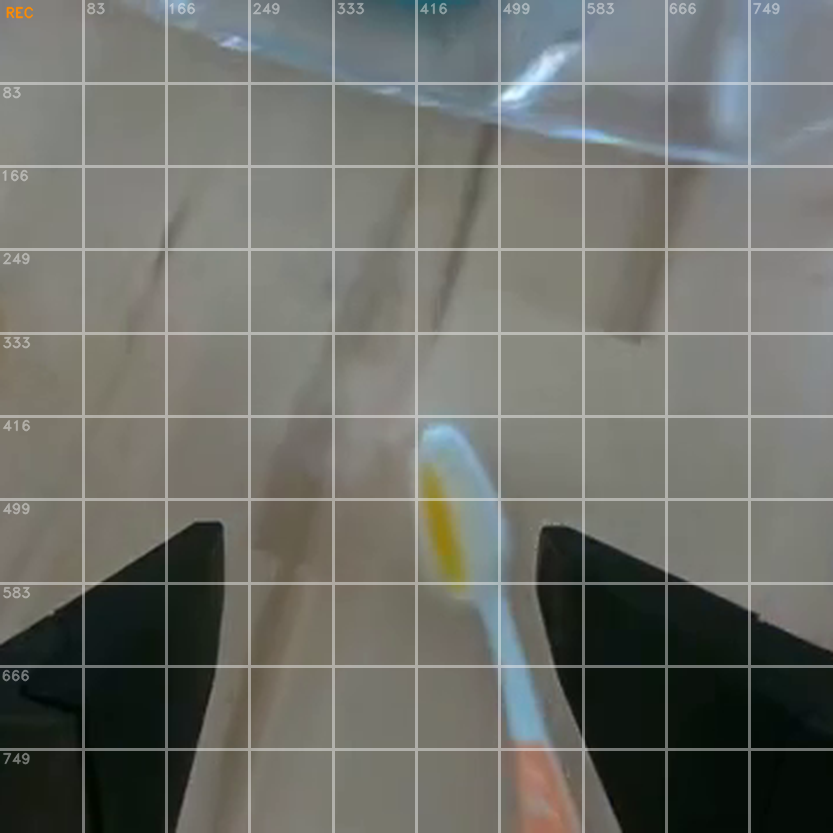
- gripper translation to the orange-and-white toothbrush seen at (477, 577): Right by 0.9 inches; down by 1.0 inches; forward by 1.4 inches
